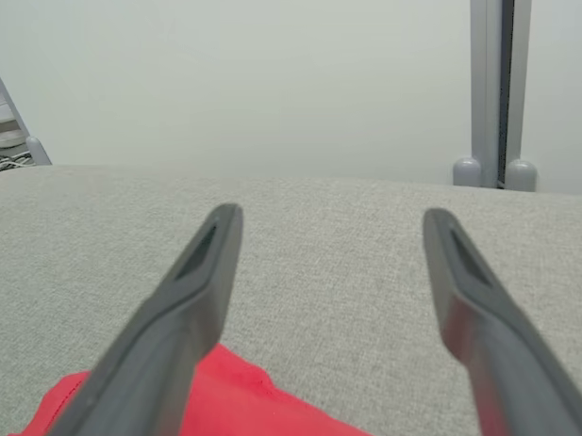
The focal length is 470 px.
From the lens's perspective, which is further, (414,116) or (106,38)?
(106,38)

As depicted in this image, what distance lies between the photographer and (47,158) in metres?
1.13

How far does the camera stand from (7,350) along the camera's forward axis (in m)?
0.30

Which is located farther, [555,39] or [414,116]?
[414,116]

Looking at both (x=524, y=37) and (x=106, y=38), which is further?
(x=106, y=38)

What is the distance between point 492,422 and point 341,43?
2.006ft

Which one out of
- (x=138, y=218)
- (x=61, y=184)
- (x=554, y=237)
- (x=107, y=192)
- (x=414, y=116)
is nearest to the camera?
(x=554, y=237)

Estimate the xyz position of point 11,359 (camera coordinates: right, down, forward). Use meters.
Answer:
(-0.164, 0.083, 0.290)

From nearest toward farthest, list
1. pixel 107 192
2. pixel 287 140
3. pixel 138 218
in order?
pixel 138 218, pixel 107 192, pixel 287 140

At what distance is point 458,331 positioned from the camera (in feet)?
0.27

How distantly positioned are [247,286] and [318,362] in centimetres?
8.0

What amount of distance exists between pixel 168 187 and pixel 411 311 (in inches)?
11.74

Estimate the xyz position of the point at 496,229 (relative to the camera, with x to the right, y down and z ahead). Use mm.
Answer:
(141, 7, 302)

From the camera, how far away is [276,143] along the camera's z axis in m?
0.77

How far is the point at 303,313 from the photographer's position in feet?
0.88

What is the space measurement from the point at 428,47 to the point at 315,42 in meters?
0.16

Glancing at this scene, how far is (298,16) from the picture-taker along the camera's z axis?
2.040ft

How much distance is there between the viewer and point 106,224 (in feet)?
1.36

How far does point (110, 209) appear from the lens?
44.3cm

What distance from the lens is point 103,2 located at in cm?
77.5

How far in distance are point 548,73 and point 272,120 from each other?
411 millimetres

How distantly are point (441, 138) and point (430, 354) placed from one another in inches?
18.11

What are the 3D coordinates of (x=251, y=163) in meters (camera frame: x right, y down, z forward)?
(-0.068, -0.100, 0.824)
